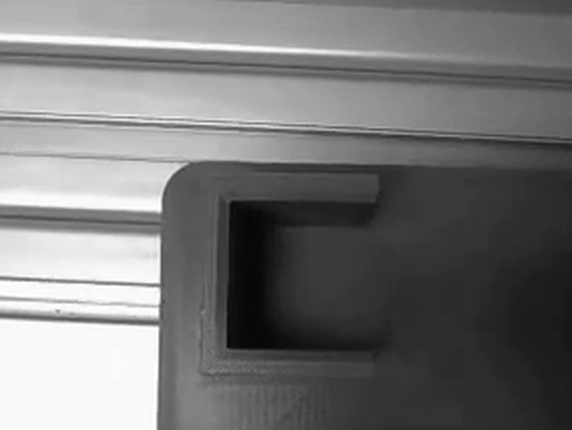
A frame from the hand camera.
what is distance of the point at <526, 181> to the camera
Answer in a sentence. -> That's 18.8 cm.
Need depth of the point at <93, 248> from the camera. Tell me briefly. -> Somewhere near 19.5 cm.
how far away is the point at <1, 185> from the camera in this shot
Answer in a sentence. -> Its depth is about 19.7 cm.
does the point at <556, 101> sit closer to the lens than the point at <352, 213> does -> nope
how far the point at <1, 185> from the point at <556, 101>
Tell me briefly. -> Estimated: 13.7 cm.
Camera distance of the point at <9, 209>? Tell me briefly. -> Somewhere near 19.8 cm.
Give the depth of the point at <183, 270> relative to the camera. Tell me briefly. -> Estimated at 18.7 cm.
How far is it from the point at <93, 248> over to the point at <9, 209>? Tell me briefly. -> About 2.3 cm apart.
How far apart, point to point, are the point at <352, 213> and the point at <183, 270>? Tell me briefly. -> Roughly 4.4 cm in a straight line.
